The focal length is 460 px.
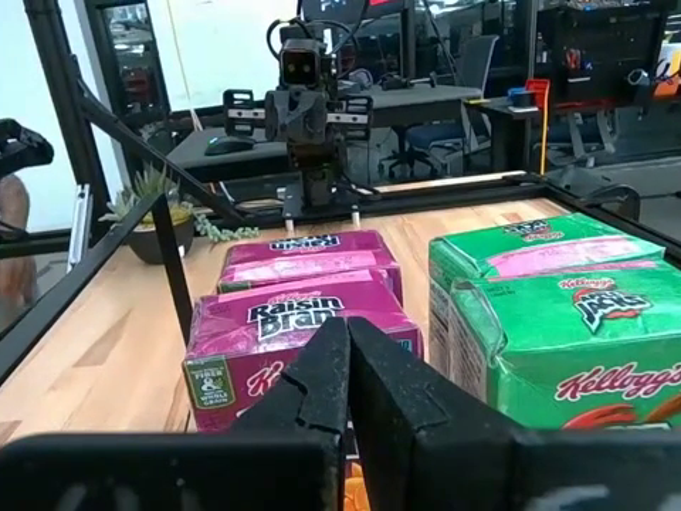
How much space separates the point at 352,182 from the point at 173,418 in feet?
1.766

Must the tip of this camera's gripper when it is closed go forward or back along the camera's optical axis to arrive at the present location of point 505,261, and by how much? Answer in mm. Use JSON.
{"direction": "forward", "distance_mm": 53}

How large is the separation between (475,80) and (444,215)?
9.496 ft

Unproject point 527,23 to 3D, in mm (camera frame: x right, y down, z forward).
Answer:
(1341, -1680, 3421)

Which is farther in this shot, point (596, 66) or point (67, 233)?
point (596, 66)

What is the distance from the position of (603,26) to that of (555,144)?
135.0 centimetres

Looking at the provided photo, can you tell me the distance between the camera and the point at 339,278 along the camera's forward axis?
0.167 meters

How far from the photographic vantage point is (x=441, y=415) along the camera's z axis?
0.207 feet

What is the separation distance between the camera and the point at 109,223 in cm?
63.2

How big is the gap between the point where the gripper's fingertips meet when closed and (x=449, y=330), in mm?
66

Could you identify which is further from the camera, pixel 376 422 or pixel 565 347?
pixel 565 347

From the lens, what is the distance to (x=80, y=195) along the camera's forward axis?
27.73 inches

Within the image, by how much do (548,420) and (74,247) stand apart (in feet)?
2.296

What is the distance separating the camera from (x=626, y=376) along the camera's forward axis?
13.1 cm

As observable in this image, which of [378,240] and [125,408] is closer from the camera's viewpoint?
[378,240]

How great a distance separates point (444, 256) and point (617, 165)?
4.528m

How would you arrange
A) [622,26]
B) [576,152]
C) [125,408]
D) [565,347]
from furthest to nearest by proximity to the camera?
1. [576,152]
2. [622,26]
3. [125,408]
4. [565,347]

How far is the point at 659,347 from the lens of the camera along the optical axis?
128 mm

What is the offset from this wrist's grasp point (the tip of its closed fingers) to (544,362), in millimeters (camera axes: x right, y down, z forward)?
(51, 10, 16)

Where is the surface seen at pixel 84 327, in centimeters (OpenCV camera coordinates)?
(-29.2, 8.2, 50.1)

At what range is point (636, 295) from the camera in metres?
0.137

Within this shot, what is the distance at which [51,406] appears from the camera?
0.375 meters

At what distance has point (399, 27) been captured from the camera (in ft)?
4.697

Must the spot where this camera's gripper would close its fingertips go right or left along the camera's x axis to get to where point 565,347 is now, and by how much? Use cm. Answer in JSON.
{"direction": "right", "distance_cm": 5.6}

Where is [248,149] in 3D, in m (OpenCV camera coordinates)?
(-0.227, -0.260, 1.119)

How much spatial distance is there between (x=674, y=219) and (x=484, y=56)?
5.294 ft

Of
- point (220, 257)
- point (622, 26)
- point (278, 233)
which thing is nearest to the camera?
point (220, 257)
